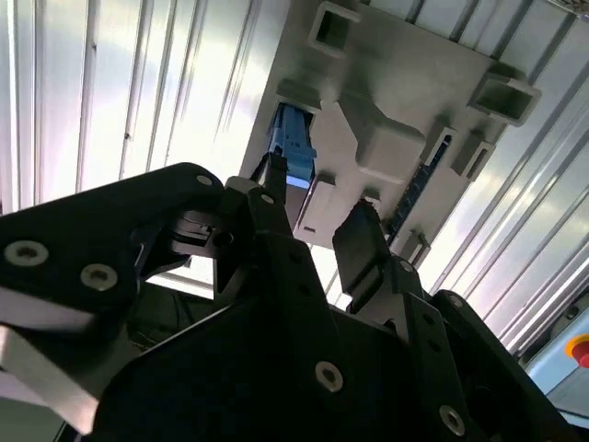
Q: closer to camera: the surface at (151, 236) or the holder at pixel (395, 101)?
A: surface at (151, 236)
